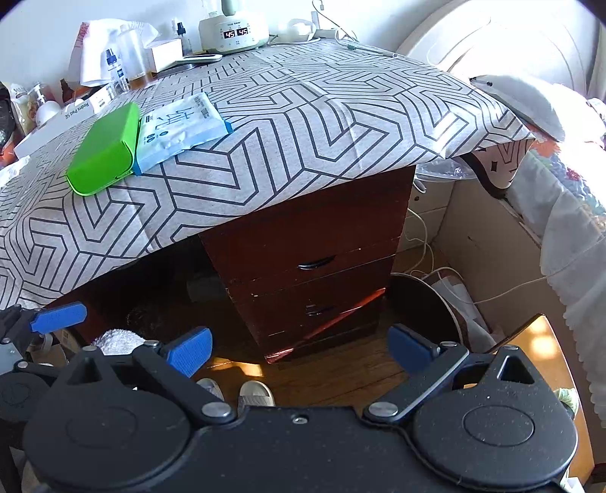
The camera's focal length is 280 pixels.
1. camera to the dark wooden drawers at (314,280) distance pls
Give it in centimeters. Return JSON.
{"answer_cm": 58.2}
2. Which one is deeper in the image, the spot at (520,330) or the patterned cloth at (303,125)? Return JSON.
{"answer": "spot at (520,330)"}
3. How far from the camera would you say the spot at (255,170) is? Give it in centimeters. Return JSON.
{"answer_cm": 23.0}
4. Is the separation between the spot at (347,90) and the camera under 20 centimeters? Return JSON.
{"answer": false}
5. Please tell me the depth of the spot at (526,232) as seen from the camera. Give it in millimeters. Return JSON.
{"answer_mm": 615}
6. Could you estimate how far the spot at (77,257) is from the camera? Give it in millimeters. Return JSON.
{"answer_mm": 224}
